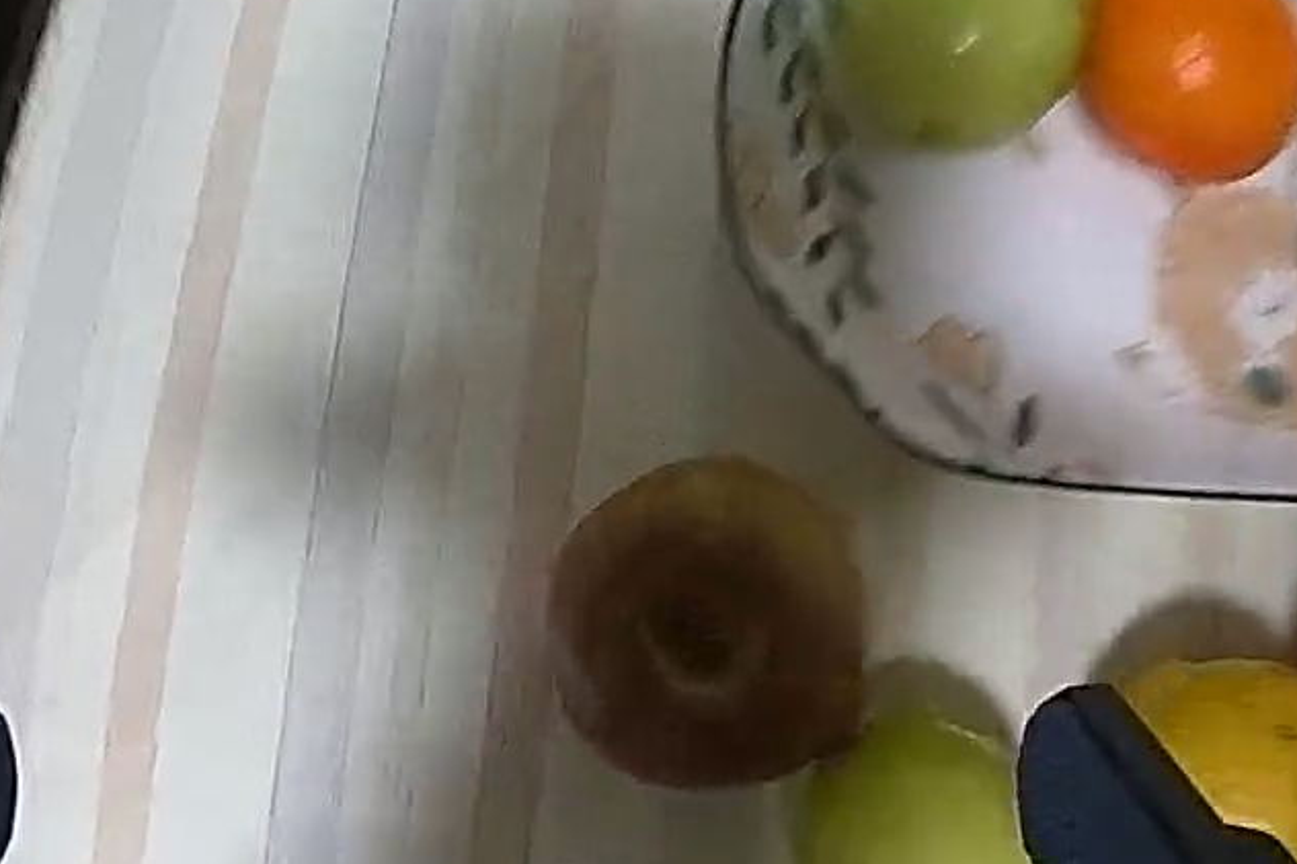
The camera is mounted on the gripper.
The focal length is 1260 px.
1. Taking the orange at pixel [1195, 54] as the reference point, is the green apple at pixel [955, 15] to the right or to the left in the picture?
left
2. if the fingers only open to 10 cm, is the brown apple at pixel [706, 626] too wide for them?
nope
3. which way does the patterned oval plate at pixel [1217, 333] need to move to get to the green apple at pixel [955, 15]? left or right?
left
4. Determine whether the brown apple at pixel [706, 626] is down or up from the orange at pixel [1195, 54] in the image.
down
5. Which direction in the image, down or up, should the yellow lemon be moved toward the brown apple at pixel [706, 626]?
up
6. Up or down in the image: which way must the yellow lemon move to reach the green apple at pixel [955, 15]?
up
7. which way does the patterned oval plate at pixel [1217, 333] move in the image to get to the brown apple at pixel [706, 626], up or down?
down
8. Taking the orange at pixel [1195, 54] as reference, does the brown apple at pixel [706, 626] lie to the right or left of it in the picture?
left
